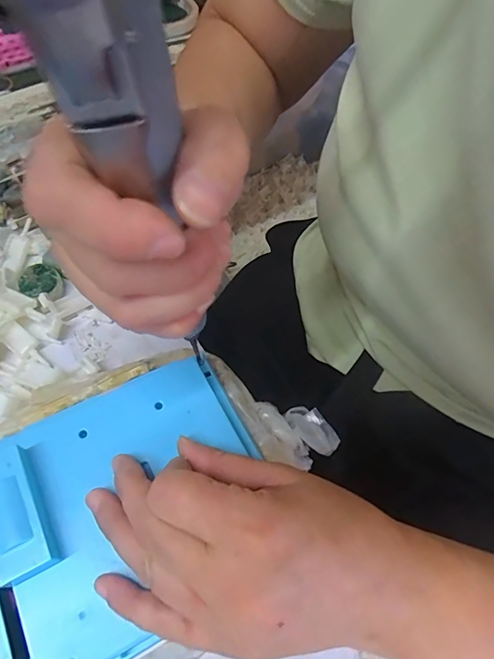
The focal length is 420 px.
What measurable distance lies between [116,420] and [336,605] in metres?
0.139

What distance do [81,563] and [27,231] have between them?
0.912 ft

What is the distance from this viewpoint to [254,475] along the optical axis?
0.652ft

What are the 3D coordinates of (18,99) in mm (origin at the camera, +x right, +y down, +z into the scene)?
(-235, -235, 419)

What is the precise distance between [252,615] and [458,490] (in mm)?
298

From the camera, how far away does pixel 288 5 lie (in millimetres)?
258

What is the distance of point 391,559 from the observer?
0.574ft

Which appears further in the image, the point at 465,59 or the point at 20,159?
the point at 20,159

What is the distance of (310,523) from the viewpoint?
16.5 cm

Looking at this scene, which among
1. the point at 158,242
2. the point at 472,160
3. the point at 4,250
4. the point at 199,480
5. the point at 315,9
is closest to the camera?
the point at 158,242

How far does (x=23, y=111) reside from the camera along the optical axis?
41.1 centimetres

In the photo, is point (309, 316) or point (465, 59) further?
point (309, 316)

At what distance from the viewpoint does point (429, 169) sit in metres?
0.204

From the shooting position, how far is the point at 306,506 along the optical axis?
0.170 m

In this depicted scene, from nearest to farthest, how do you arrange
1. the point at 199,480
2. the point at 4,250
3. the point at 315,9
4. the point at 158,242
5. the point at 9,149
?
the point at 158,242 → the point at 199,480 → the point at 315,9 → the point at 4,250 → the point at 9,149

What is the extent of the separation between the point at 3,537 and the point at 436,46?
295mm

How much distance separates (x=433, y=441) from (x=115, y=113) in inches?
15.23

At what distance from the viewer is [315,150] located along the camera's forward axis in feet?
3.554

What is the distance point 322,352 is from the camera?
1.272 feet

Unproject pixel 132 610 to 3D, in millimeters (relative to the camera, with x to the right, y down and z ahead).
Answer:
(-51, 125, 177)

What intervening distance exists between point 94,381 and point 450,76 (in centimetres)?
24.1

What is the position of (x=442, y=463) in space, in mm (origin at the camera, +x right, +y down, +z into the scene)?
(175, 122, 392)

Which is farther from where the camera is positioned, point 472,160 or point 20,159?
point 20,159
